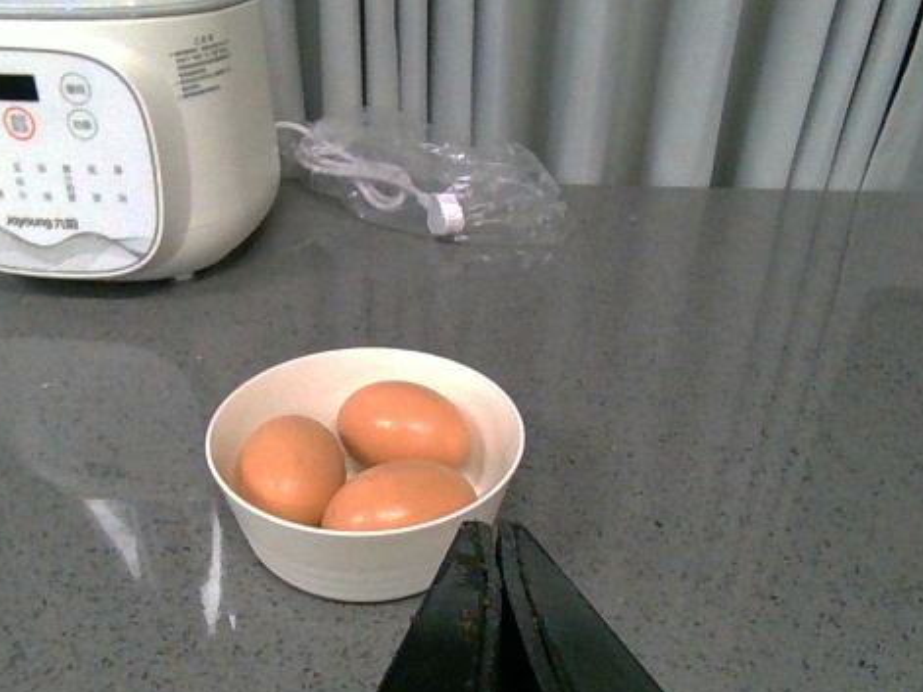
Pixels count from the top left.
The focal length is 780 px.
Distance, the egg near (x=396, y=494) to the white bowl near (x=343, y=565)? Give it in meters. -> Around 0.029 meters, point to point.
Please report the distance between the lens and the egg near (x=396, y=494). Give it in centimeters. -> About 26.7 centimeters.
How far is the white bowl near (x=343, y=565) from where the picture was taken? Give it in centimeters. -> Depth: 25.9 centimeters.
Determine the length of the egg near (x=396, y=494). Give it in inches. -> Probably 2.0 inches.
